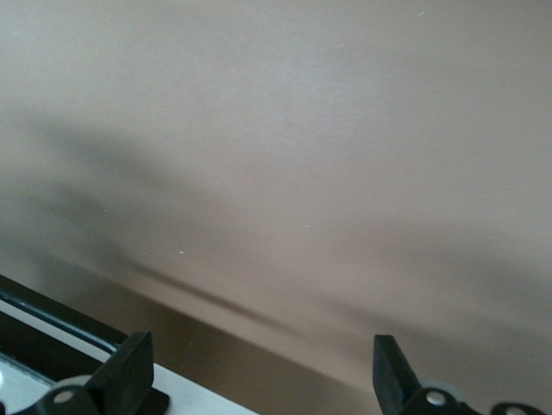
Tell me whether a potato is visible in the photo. No, there is no potato visible in the photo.
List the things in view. In view are two black gripper fingers with round fasteners, a plain greyish-beige surface with soft shadows, and a black and white structure at the lower left.
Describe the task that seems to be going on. No clear task can be made out, as the gripper isn't visibly holding anything and mostly a plain surface is in view.
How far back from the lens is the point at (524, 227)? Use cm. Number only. 26.8
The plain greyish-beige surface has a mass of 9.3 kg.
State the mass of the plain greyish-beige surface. The plain greyish-beige surface has a mass of 9.3 kg.
